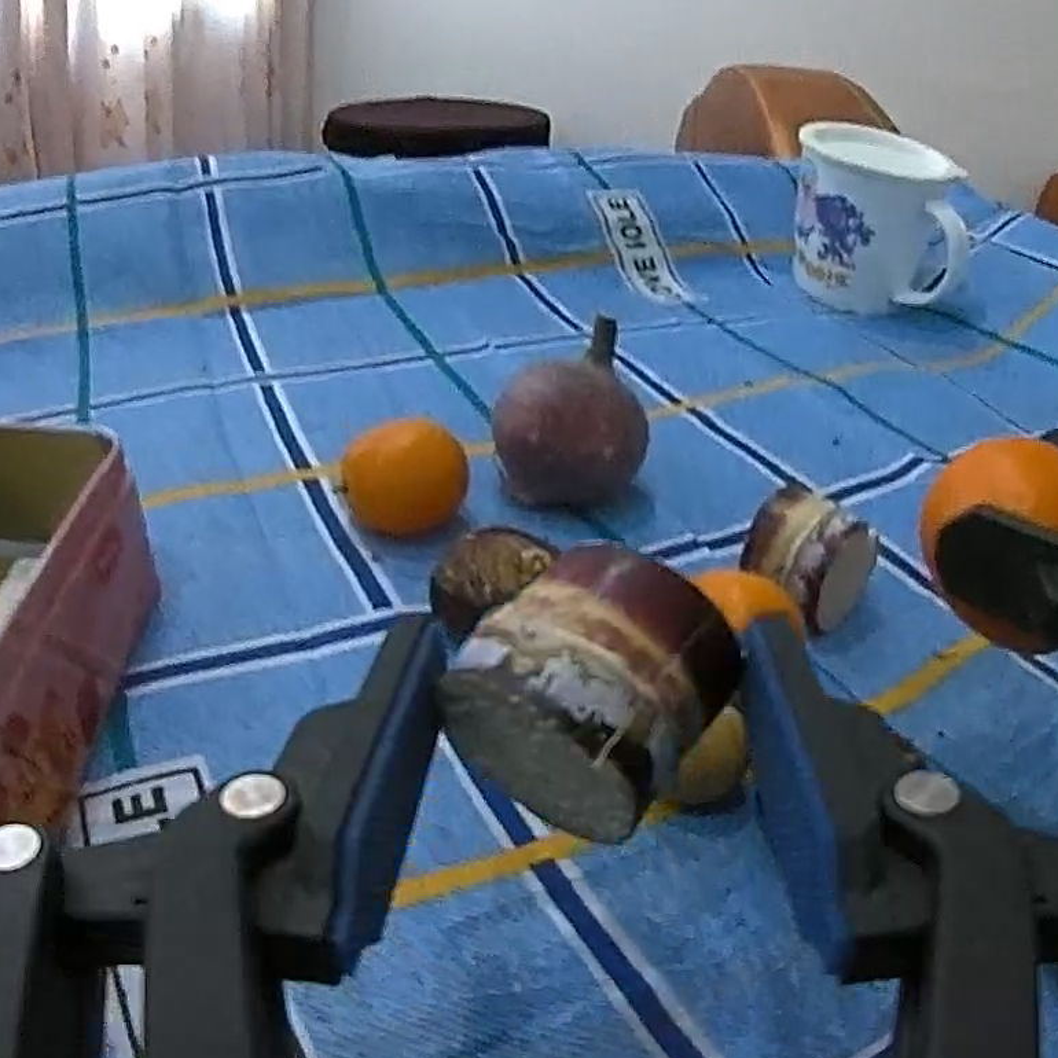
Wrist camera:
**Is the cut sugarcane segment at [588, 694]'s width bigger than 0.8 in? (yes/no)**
yes

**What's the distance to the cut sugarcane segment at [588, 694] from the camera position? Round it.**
4 in

